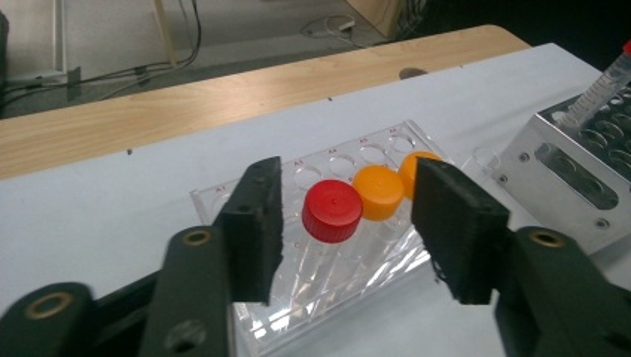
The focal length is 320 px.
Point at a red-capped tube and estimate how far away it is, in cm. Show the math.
Position in the image: (332, 210)
Opposite edges: (321, 241), (341, 182)
Span in pixels = sqrt((341 - 321)^2 + (241 - 182)^2) = 62 px
Actual span: about 2.2 cm
Distance = focal length * actual span / span in pixels = 320 * 2.2 / 62 = 11.4 cm
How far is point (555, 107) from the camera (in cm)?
26.0
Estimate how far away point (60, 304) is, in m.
0.06
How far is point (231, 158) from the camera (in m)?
0.28
